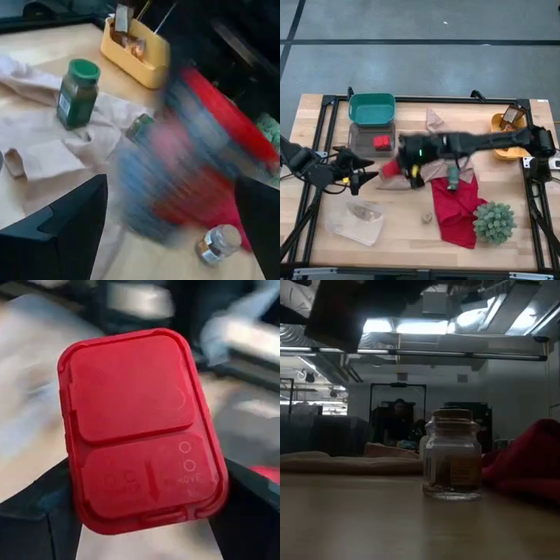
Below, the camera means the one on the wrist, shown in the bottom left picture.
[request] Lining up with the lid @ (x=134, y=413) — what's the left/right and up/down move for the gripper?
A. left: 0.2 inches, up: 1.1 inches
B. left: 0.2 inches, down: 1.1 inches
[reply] A
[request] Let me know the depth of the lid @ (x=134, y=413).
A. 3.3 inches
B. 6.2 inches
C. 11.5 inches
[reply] A
